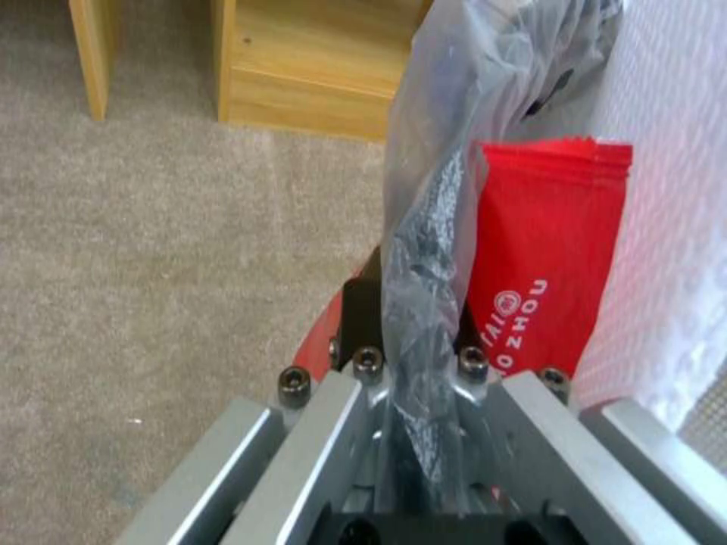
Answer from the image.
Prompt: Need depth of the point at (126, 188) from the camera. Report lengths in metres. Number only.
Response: 0.553

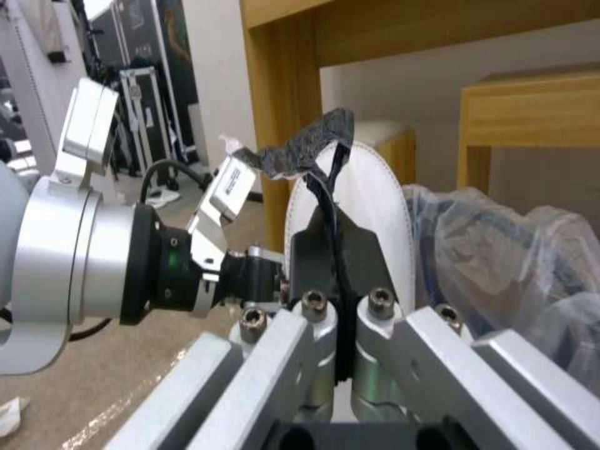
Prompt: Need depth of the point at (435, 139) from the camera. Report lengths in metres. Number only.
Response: 1.196

